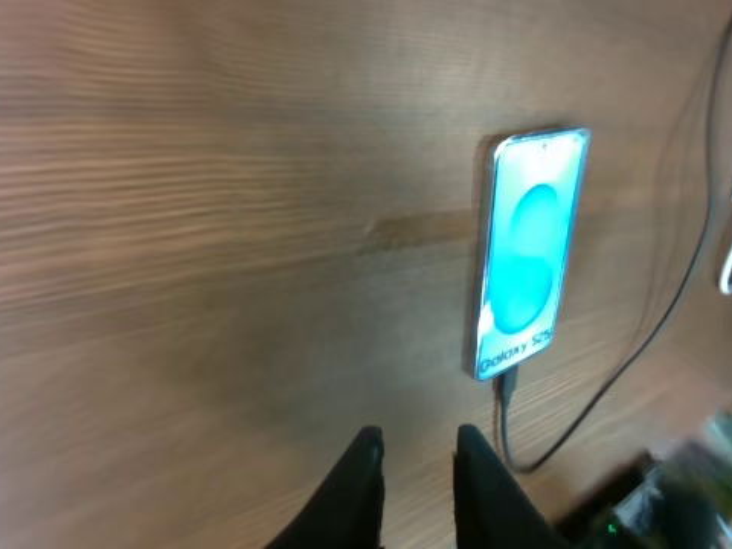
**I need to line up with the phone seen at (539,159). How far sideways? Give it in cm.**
Best guess: 5.9 centimetres to the right.

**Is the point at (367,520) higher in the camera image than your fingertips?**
No.

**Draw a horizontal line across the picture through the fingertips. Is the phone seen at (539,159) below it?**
No.

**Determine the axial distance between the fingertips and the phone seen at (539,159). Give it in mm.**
182 millimetres in the pointing direction.

